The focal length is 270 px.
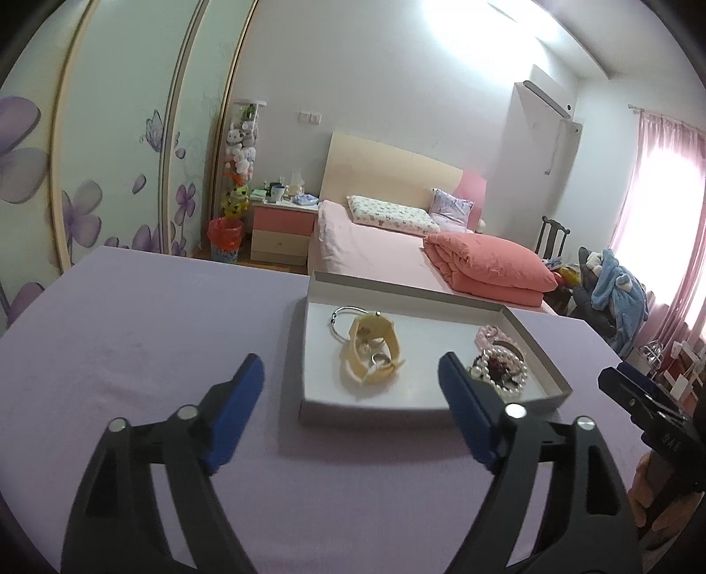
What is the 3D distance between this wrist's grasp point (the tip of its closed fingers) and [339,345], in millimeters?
164

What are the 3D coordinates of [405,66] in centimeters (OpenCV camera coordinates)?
(43.9, -181.2, 163.1)

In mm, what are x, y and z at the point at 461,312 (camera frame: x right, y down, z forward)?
(172, 39, 402)

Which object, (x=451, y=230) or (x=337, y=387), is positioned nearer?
(x=337, y=387)

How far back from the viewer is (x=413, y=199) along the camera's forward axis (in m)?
2.176

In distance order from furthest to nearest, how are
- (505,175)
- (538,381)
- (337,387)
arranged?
(505,175) > (538,381) > (337,387)

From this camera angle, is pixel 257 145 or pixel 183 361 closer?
pixel 183 361

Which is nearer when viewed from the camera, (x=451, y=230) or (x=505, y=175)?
(x=451, y=230)

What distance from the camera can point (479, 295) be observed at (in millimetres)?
1264

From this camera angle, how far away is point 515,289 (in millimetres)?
1255

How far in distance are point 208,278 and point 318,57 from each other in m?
2.130

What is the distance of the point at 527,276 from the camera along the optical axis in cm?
121.9

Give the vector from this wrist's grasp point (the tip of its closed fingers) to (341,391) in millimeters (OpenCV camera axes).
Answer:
(-10, 60, 105)

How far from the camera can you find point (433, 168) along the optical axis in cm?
208.0

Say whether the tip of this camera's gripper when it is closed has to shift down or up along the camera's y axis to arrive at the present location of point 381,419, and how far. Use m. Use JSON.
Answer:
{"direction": "down", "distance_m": 0.069}

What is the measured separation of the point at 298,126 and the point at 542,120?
98.72 inches

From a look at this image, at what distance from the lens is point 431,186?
2.145 metres

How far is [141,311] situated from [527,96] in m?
3.242

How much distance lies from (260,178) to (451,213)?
1618 mm

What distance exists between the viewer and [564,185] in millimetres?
2251

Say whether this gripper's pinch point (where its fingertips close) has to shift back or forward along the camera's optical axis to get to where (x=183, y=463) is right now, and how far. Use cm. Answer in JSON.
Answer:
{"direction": "back", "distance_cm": 8.6}

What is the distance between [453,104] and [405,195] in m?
0.982

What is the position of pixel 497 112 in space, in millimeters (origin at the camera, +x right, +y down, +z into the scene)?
(1377, -1655, 1892)

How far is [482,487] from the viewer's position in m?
0.164

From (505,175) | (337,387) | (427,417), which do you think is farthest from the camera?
(505,175)

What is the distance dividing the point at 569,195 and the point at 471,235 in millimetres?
2088

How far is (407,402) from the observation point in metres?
0.240
